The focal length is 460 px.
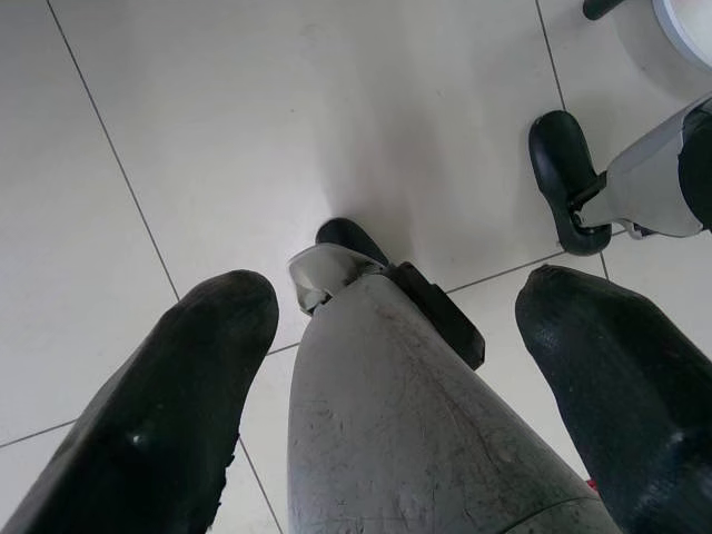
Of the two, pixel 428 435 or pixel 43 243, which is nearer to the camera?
pixel 428 435

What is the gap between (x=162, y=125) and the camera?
577mm

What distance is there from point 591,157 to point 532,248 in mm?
143

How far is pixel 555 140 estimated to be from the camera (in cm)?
57.2

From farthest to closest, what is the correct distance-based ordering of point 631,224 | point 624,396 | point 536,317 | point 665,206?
point 631,224 > point 665,206 > point 536,317 > point 624,396

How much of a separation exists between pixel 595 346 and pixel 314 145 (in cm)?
54.3

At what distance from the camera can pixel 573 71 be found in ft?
1.92

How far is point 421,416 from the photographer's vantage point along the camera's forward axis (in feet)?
0.37

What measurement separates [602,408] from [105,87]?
2.176 feet

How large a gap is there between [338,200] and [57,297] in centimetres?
40.2

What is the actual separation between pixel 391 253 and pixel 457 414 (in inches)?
19.92

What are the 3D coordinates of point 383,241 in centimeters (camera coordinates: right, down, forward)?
(3.1, -3.2, 60.9)

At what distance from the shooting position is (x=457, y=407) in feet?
0.37

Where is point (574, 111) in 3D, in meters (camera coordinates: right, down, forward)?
(0.282, -0.202, 0.595)

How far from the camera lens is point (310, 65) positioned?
56.9cm

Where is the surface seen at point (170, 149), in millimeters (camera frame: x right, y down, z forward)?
(-242, -149, 580)

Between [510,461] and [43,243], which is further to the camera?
[43,243]

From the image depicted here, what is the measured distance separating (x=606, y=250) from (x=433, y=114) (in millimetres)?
310

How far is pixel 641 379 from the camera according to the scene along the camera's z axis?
0.211 ft

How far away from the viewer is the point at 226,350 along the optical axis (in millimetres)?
79

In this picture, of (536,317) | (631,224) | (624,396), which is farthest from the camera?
(631,224)

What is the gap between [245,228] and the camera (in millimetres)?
593

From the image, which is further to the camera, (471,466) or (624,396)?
(471,466)
